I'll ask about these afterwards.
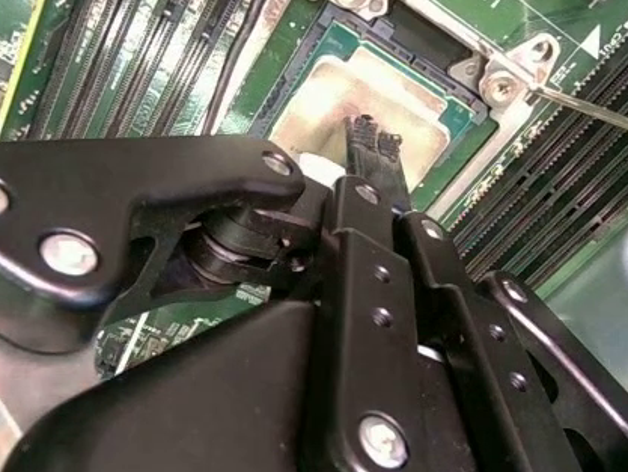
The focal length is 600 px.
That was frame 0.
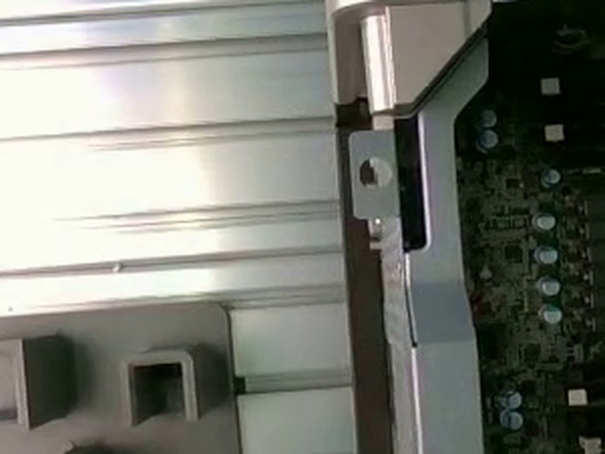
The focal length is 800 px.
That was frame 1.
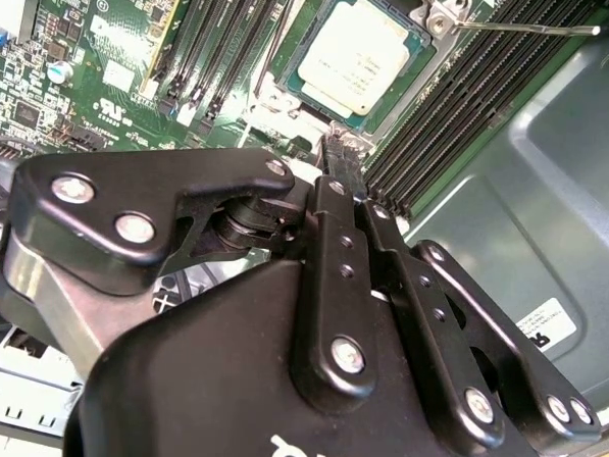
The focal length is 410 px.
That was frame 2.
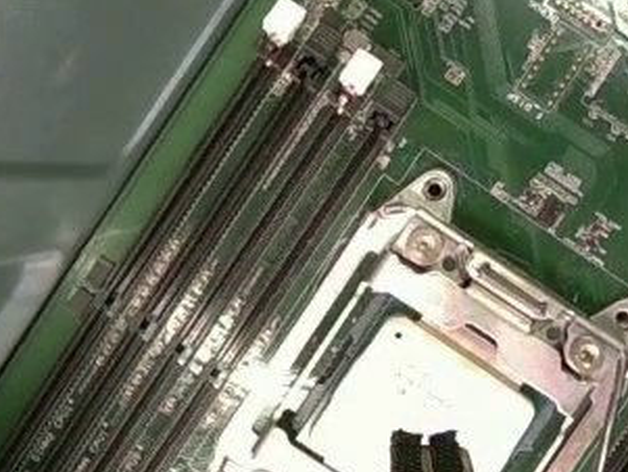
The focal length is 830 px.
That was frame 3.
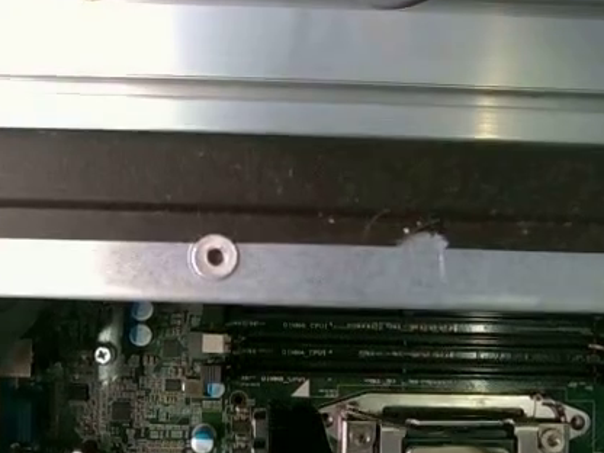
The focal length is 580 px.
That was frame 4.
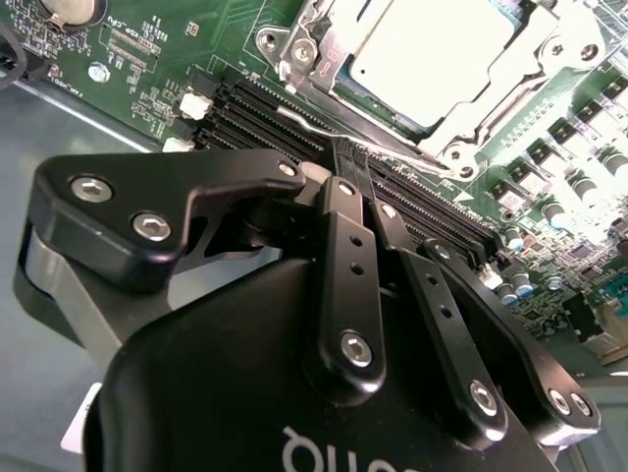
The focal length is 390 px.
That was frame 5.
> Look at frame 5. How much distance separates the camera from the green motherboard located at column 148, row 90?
The green motherboard located at column 148, row 90 appears at a camera distance of 15.7 cm.
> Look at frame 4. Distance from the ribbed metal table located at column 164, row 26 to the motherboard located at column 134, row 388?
Measured in 3D, the distance from the motherboard located at column 134, row 388 to the ribbed metal table located at column 164, row 26 is 14.8 cm.
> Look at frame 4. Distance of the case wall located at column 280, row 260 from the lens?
The case wall located at column 280, row 260 sits 6.4 cm from the camera.
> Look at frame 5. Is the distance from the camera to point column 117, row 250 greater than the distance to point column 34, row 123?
nope
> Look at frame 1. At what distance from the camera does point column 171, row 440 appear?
The depth at point column 171, row 440 is 36.9 cm.
